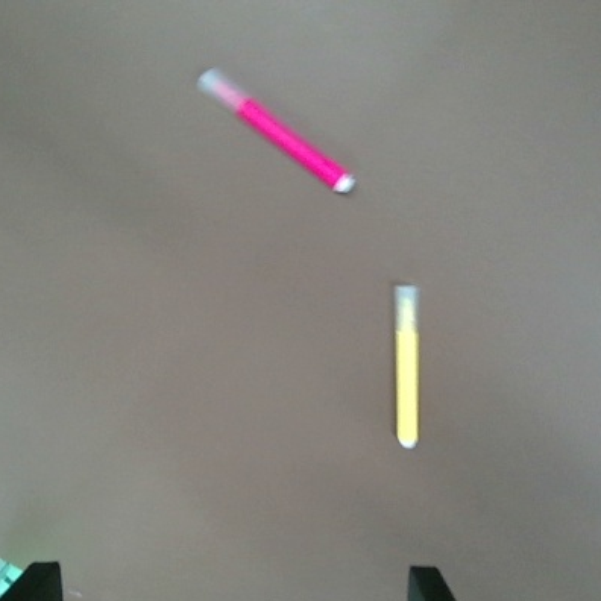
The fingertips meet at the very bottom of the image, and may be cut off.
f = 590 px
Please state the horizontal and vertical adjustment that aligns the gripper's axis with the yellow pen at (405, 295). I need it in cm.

right by 11.0 cm, then up by 8.1 cm

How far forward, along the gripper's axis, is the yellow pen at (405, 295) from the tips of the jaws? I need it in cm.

approximately 29.7 cm

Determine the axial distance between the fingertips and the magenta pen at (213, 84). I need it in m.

approximately 0.298 m

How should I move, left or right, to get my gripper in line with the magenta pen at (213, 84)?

left

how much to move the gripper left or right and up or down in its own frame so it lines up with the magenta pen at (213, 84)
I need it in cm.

left by 3.6 cm, then up by 23.6 cm

